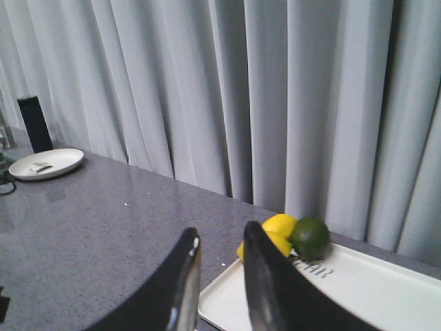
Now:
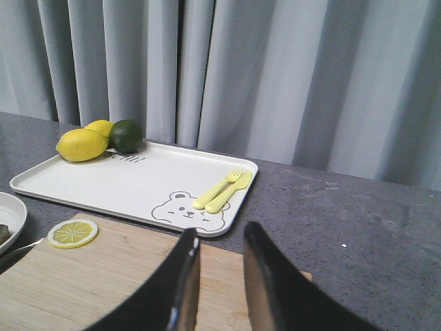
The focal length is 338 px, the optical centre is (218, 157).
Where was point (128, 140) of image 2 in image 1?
[314, 248]
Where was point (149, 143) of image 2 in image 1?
[336, 246]
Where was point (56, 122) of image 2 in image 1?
[230, 198]
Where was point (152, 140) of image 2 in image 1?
[337, 236]
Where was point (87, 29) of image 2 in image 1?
[266, 109]
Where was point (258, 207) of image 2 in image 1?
out of view
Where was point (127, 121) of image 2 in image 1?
[312, 220]
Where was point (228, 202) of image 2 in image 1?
out of view
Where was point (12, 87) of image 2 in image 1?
[190, 161]
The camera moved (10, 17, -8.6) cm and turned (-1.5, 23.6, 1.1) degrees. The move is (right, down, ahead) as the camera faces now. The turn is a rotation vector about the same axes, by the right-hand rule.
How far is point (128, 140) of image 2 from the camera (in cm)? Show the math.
Match in image 1: (314, 248)
Lens distortion: small
With the camera's turn undone = (314, 248) rotated by (1.5, -23.6, -1.1) degrees = (173, 235)
Disparity in y = 235 − 140 = 95 px
Pixels from centre = 235 − 157 = 78 px
Depth = (focal length × move down − pixels from centre × move ahead) ÷ disparity = (338 × 17 − 78 × (-8.6)) ÷ 95 = (5746 − (-670.8)) ÷ 95 = 6416.8 ÷ 95 = 67.5 cm
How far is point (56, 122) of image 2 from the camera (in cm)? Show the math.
Match in image 1: (230, 198)
Lens distortion: small
With the camera's turn undone = (230, 198) rotated by (1.5, -23.6, -1.1) degrees = (85, 193)
Disparity in y = 193 − 122 = 71 px
Pixels from centre = 193 − 157 = 36 px
Depth = (focal length × move down − pixels from centre × move ahead) ÷ disparity = (338 × 17 − 36 × (-8.6)) ÷ 71 = (5746 − (-309.6)) ÷ 71 = 6055.6 ÷ 71 = 85.3 cm
